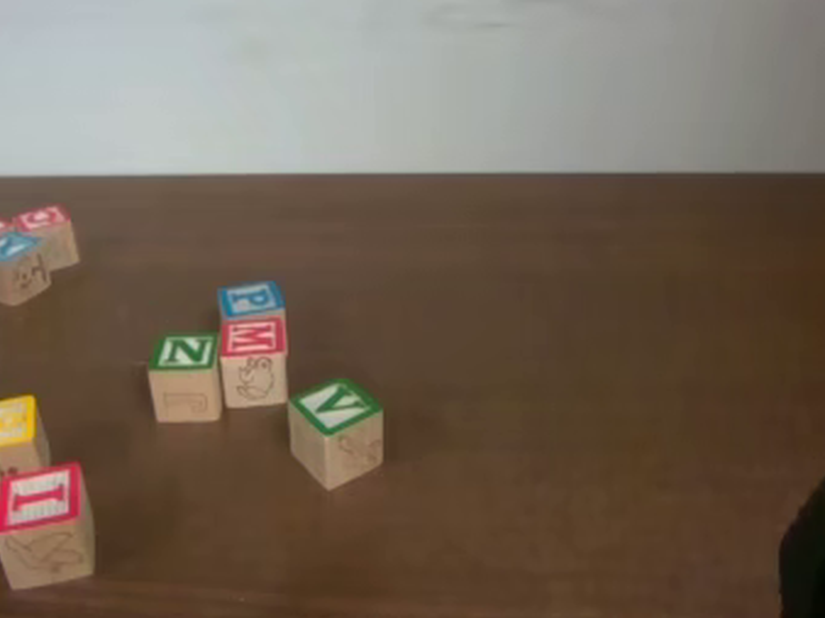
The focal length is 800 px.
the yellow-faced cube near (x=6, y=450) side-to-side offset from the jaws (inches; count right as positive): -5.3
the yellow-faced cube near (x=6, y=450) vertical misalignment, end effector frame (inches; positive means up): -5.1
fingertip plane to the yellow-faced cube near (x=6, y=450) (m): 0.188
